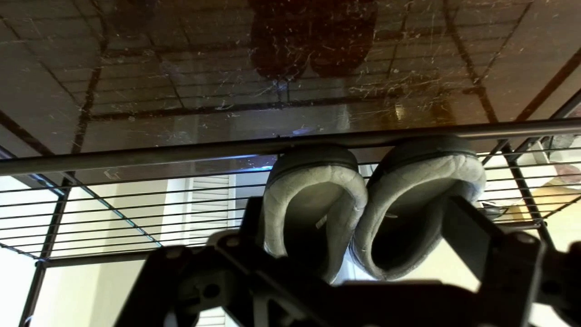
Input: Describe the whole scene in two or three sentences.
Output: A pair of dark shoes with grey rims around their openings sits by a dark wire rack, with the black gripper reaching in from the bottom. A shiny, scratched brown surface runs across the top and shows reflections. Pale walls and a white slatted panel can be seen through the wires.
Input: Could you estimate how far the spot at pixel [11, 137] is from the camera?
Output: 498 millimeters
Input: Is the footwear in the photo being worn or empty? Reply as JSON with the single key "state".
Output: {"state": "empty"}
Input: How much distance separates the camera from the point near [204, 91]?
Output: 440 millimeters
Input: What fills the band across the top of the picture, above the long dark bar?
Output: a glossy, scratched dark brown surface
